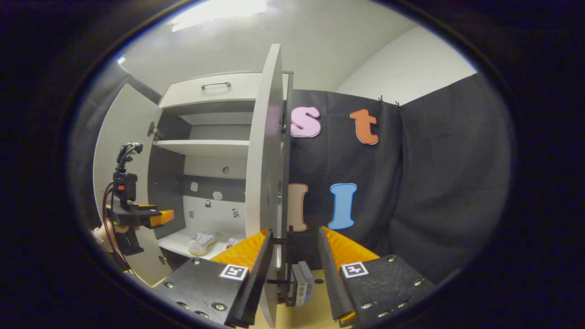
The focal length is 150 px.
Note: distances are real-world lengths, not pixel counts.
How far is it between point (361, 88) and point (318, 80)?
78.9cm

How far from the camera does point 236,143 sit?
38.2 cm

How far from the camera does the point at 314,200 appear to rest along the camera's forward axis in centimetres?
77.8

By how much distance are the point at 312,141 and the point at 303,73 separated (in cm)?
157.4

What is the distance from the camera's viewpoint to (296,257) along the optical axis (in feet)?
2.443

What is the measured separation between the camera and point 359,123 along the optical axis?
80.7 cm

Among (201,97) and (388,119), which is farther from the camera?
(388,119)

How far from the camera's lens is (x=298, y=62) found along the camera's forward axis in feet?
4.711

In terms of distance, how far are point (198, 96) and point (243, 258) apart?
55.4cm

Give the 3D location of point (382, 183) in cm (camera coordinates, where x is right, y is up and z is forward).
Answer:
(50.9, -9.9, 73.1)

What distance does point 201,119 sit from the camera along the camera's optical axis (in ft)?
1.786

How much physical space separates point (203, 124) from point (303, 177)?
0.625 metres

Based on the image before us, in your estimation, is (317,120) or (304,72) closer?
(317,120)

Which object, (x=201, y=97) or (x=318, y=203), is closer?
(x=201, y=97)

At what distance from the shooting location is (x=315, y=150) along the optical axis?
0.820m

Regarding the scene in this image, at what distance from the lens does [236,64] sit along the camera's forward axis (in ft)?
4.157

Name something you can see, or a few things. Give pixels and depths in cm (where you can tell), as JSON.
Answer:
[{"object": "small dark box", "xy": [292, 298]}, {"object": "drawer", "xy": [215, 89], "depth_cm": 39.0}]

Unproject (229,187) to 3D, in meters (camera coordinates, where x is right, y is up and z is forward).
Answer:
(-0.302, -0.103, 0.639)
